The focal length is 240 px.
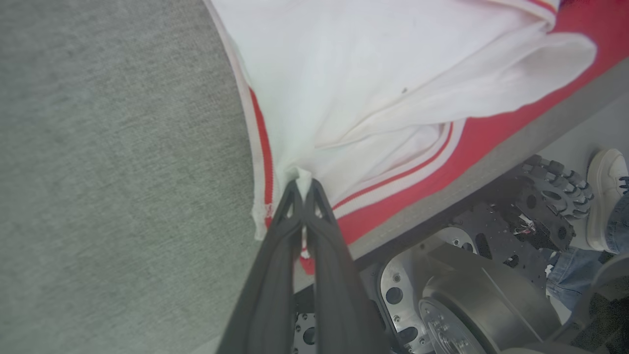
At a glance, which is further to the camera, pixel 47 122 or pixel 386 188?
pixel 386 188

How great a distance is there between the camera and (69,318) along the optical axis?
0.335 feet

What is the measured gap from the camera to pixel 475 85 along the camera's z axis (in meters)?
0.134

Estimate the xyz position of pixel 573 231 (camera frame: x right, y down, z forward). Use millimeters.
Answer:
(518, 124, 454)

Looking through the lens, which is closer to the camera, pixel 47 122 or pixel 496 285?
pixel 47 122

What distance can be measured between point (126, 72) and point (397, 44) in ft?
0.401

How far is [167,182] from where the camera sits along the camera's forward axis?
0.343ft

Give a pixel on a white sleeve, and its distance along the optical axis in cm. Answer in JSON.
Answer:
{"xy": [373, 69], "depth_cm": 11.7}

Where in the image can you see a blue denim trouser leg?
(565, 280)

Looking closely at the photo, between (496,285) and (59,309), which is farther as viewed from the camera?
(496,285)

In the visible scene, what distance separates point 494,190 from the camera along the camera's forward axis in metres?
0.438

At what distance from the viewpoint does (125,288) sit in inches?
4.21

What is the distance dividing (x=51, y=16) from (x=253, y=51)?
0.080 metres

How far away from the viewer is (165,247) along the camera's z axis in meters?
0.109

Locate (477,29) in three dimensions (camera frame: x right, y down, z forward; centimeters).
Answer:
(8.7, -7.5, 12.5)

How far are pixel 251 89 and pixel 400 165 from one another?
0.088 metres

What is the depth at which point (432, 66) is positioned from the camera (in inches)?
4.89

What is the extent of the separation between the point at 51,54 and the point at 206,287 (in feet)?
0.393

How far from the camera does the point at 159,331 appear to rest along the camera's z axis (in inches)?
4.61
